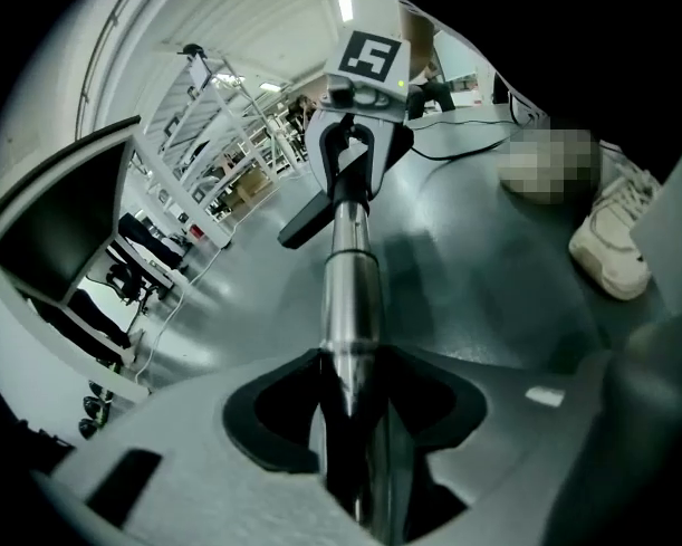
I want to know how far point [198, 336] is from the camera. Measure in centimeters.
34.2

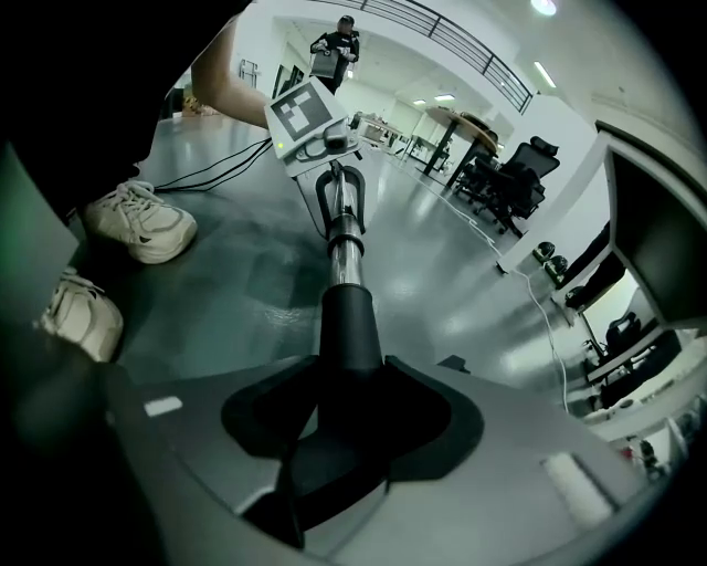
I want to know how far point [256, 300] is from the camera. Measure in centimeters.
19.7

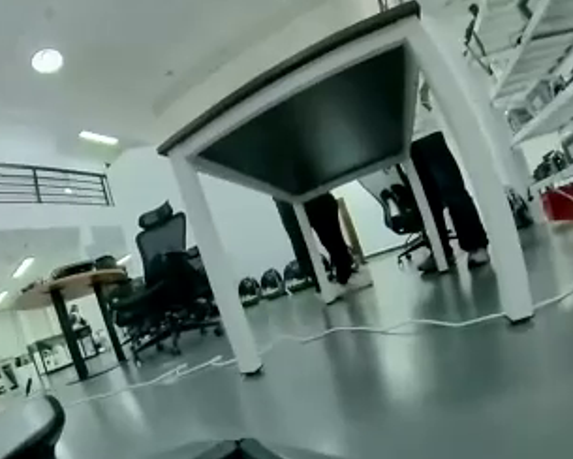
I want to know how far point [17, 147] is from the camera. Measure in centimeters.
425.0

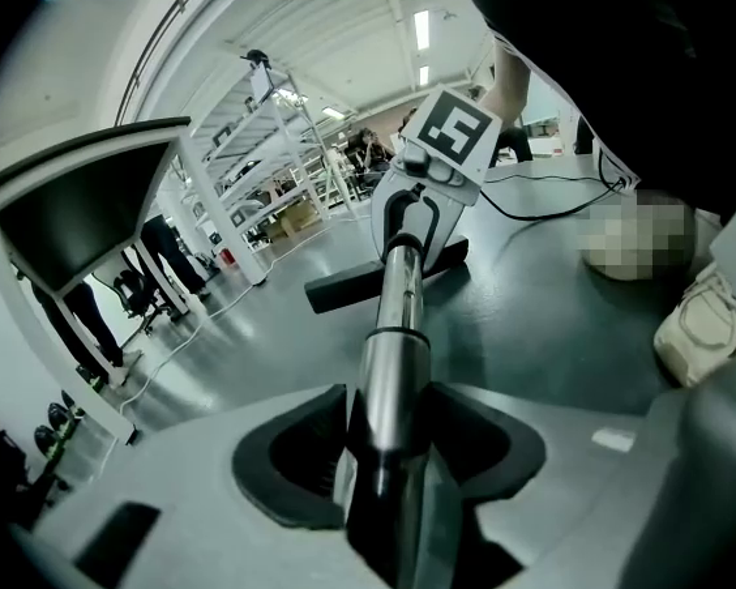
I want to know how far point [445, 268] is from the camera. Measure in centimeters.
33.5

